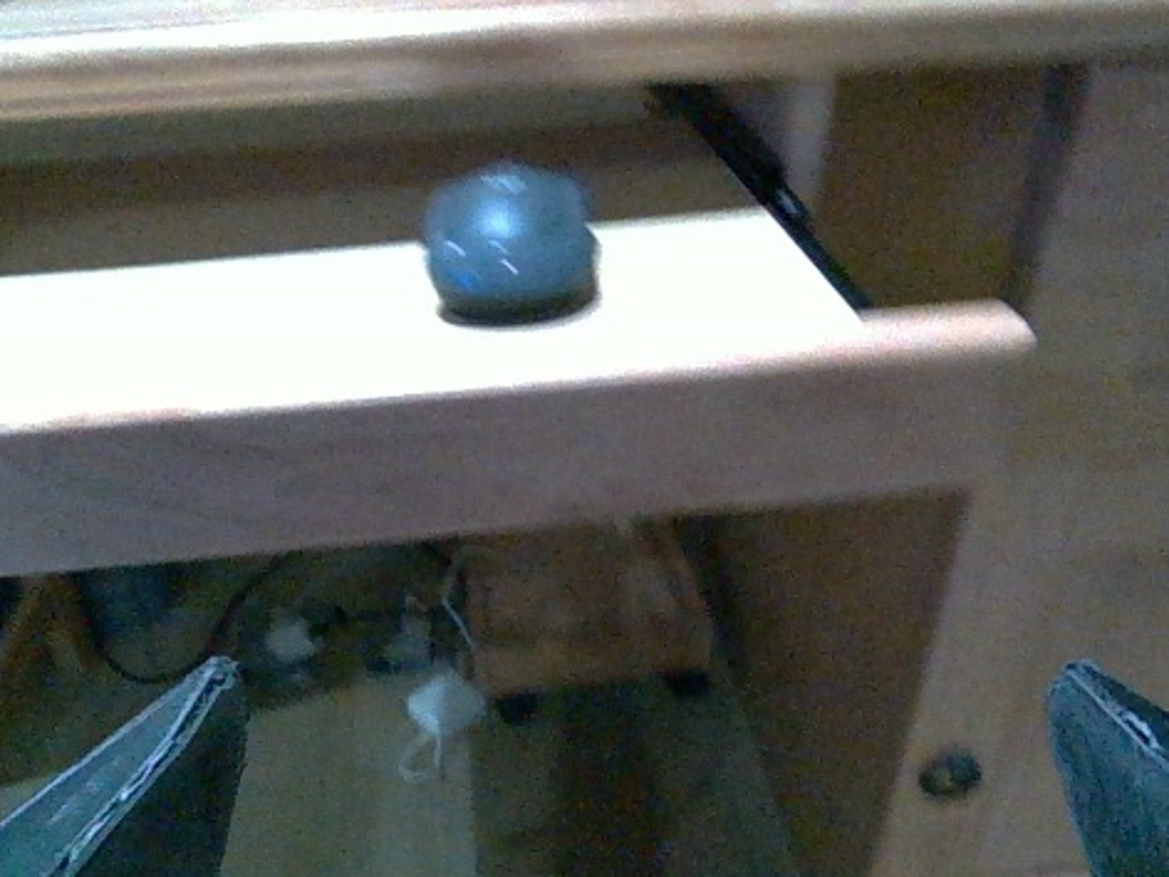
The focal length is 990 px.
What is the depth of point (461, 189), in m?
0.315
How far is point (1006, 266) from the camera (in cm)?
45.0
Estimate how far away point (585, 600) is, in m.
1.076
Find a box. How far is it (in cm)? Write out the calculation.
Pixel: (570, 603)
Opposite edges: (468, 621), (703, 588)
Span in pixels = sqrt((703 - 468)^2 + (621 - 588)^2) = 237 px
True span: about 25.7 cm
Depth = focal length * true span / span in pixels = 990 * 25.7 / 237 = 107.4 cm
